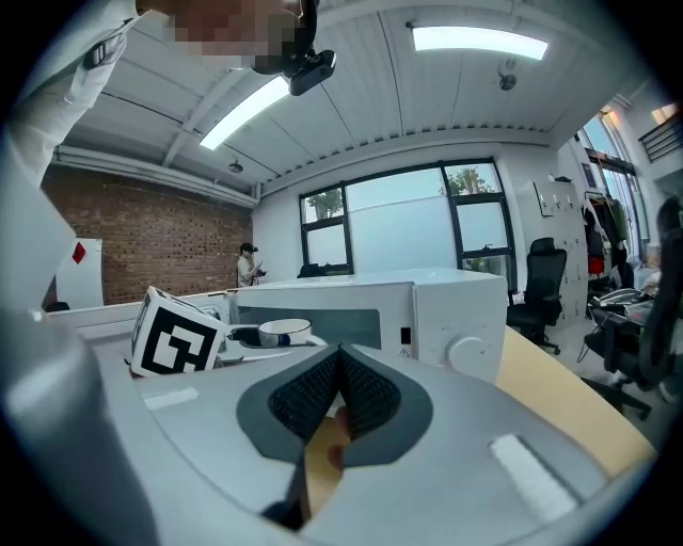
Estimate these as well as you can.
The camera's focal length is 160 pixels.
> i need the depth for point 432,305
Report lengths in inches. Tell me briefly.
About 5.8 in.
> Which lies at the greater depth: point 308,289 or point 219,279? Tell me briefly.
Point 219,279 is deeper.
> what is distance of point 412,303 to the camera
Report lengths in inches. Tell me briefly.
The camera is 7.1 in from point 412,303.
